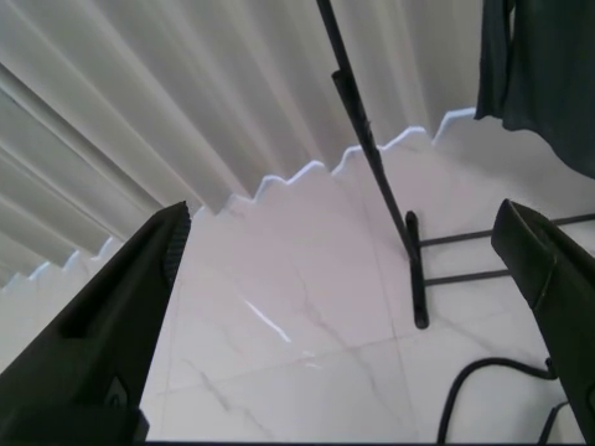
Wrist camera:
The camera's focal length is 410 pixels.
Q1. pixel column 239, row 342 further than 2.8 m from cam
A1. No

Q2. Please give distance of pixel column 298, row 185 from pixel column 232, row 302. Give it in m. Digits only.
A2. 0.5

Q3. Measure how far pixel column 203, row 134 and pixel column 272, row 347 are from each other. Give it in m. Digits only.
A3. 0.8

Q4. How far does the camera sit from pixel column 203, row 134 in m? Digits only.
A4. 1.5

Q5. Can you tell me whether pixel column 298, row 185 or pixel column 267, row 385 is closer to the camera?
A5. pixel column 267, row 385

